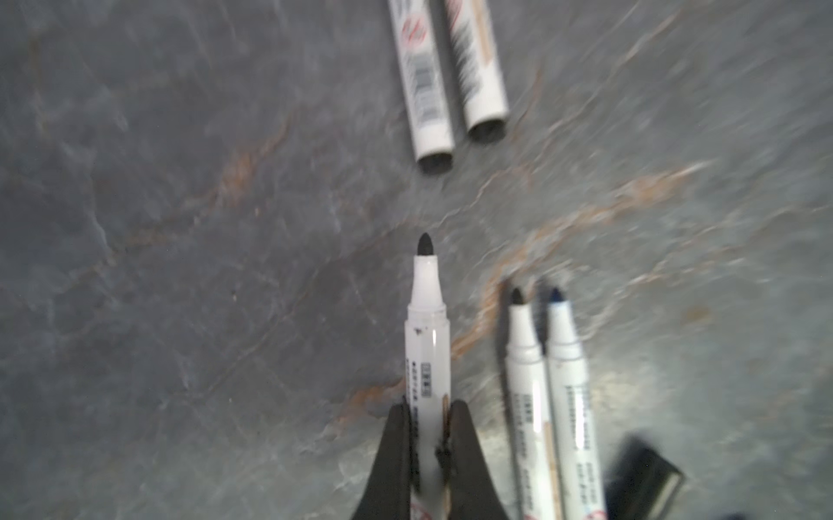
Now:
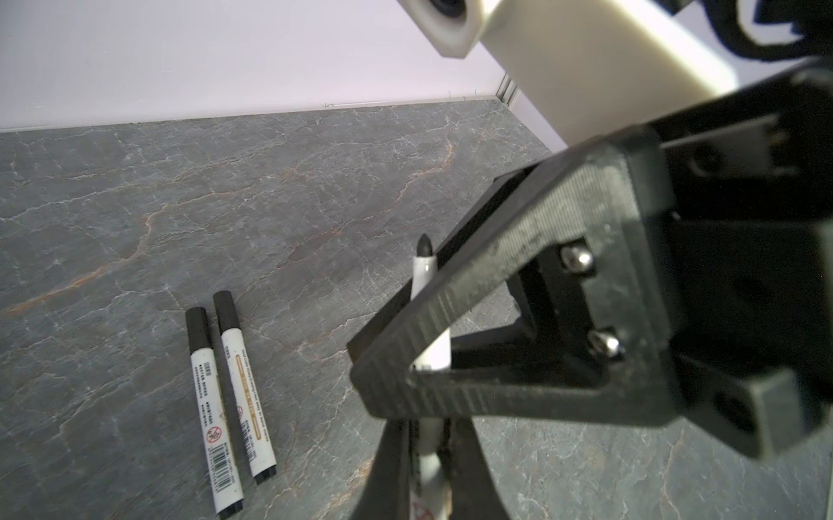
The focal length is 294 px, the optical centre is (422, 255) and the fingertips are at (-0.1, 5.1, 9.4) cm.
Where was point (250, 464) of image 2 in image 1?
[466, 105]
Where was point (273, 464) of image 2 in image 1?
[505, 115]
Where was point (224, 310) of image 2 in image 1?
out of view
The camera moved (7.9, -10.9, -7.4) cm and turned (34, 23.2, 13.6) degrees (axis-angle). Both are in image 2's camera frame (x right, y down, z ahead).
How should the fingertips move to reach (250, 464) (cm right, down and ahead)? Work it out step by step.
Match in image 1: (466, 105)
Lens distortion: small, but non-square pixels can throw off triangulation
Depth ≈ 19.1 cm
Right of the camera ≈ -11.2 cm
Down from the camera ≈ 12.7 cm
Offset = (right, down, depth) - fingertips = (-11.2, 12.7, 19.1) - (-0.1, 5.1, 9.4) = (-11.1, 7.6, 9.7) cm
Is that point where the fingertips would close? no
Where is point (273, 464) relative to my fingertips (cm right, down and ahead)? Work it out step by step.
Match in image 1: (505, 115)
Lens distortion: small, but non-square pixels can throw off triangulation
Depth ≈ 19.3 cm
Right of the camera ≈ -9.8 cm
Down from the camera ≈ 12.9 cm
Offset = (right, down, depth) - fingertips = (-9.8, 12.9, 19.3) - (-0.1, 5.1, 9.4) = (-9.7, 7.8, 9.9) cm
Is that point where the fingertips would close? no
